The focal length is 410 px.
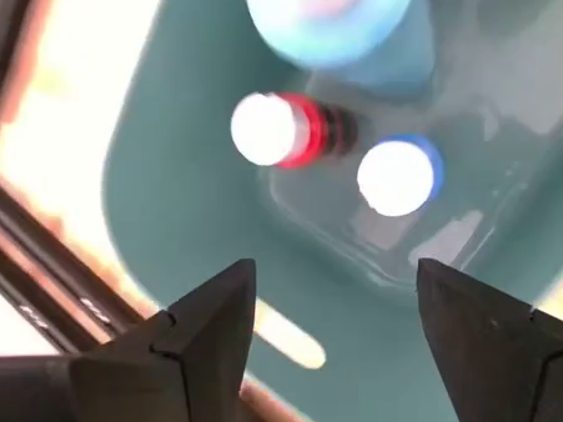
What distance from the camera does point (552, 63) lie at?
20.1 centimetres

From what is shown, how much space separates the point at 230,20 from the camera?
0.185 metres

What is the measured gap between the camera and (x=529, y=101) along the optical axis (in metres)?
0.208

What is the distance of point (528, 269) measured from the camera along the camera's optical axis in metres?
0.177

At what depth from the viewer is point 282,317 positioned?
0.646 ft

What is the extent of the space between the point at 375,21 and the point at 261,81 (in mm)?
133

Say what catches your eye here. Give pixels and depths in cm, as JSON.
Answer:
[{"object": "red-and-black bottle", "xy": [279, 129], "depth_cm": 15.9}]

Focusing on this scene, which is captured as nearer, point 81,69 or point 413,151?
point 413,151

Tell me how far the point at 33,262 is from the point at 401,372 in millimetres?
317

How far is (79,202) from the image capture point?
0.345 meters

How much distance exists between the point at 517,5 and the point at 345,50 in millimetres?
155

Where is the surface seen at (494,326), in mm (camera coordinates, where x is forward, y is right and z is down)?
(68, 37, 20)

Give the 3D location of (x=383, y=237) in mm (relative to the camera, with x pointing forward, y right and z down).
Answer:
(250, 64, 17)

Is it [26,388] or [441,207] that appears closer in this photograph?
[26,388]

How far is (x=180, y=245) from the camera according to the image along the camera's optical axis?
0.202m

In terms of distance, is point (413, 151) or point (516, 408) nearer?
point (516, 408)

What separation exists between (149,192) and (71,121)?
0.185 meters

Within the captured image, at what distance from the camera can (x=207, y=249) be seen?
21.2 centimetres
